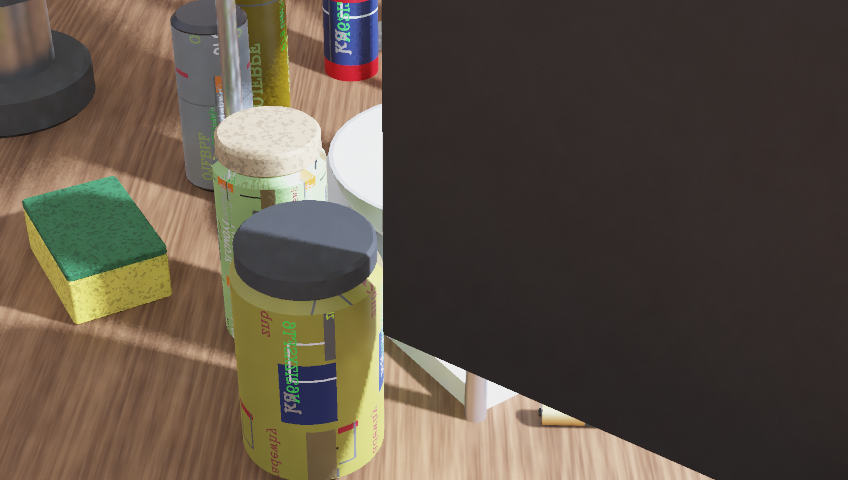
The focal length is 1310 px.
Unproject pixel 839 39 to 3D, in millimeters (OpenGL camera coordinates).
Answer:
(146, 70, -459)

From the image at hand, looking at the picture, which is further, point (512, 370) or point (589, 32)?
point (512, 370)

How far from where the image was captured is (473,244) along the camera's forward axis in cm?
60.8

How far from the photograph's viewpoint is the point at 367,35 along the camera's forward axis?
109.8 centimetres

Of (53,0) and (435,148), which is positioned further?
(53,0)

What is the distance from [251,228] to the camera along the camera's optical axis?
2.221 ft

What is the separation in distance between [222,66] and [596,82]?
0.416m

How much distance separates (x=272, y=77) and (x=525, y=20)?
0.525m

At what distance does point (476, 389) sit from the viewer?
749 millimetres

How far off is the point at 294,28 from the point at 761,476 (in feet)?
2.443

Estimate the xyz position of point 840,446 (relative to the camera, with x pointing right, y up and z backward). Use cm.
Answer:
(17.3, -8.6, -54.2)

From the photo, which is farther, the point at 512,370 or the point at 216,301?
the point at 216,301

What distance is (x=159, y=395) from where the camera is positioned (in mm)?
780

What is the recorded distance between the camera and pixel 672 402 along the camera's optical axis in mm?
583

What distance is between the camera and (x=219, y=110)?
0.925 metres

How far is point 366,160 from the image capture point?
3.012 feet

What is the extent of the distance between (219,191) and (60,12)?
0.548 meters
